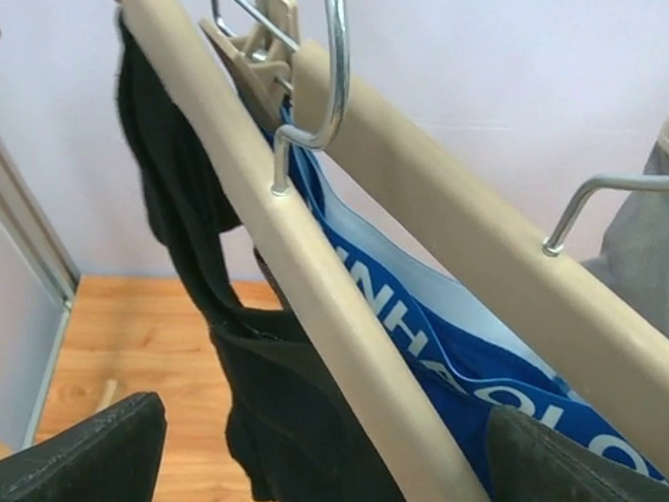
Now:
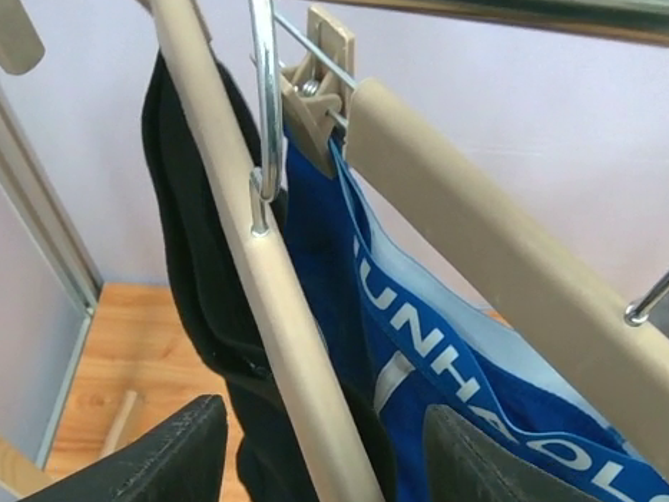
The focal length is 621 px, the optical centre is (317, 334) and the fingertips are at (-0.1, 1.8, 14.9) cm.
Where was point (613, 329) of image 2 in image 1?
[530, 257]
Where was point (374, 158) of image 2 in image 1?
[314, 115]
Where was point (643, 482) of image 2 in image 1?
[585, 423]
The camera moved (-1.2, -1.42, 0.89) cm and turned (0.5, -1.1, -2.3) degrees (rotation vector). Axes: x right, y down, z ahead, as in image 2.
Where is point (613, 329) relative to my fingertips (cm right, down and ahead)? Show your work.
In image 1: (530, 257)
Lens distortion: small
Without the rotation = (530, 257) rotated by (-0.5, 1.1, 2.3) degrees = (546, 271)
Disparity in x = 546 - 613 = -67 px
Pixels from centre = 546 - 317 = 229 px
Depth = (focal length * move right - pixels from centre * move ahead) / disparity = (621 * (-1.2) - 229 * 0.89) / (-67) = (-745.2 - 203.81) / (-67) = -949.01 / (-67) = 14.2 cm
Right of the camera = (x - centre x) * depth / focal length = (613 - 317) * 14.2 / 621 = 6.8 cm
Down from the camera = (y - centre y) * depth / focal length = (329 - 334) * 14.2 / 621 = -0.1 cm
Offset = (right, down, depth) - fingertips = (6.8, -0.1, 14.2) - (-0.1, 1.8, 14.9) = (6.9, -1.9, -0.7) cm
Between the fingers? no
